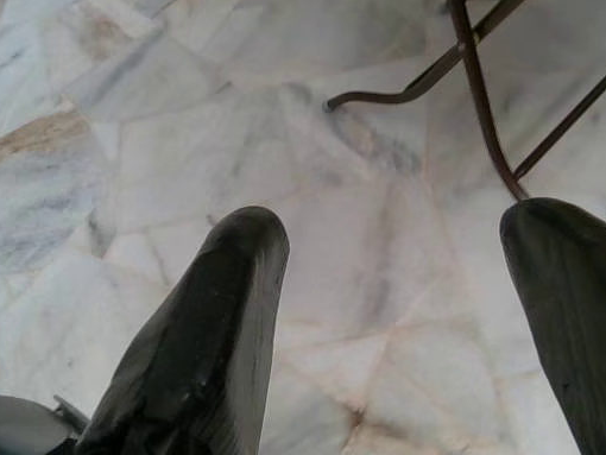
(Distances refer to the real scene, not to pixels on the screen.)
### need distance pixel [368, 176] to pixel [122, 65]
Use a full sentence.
The real-world distance between pixel [368, 176] and pixel [122, 65] is approximately 735 millimeters.

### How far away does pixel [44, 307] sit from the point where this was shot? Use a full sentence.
The range from the camera to pixel [44, 307] is 925 millimeters.

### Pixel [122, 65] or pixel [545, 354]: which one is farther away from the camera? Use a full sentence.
In this photo, of pixel [122, 65] and pixel [545, 354], the more distant one is pixel [122, 65].

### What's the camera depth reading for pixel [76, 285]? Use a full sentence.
The estimated depth of pixel [76, 285] from the camera is 935 millimeters.

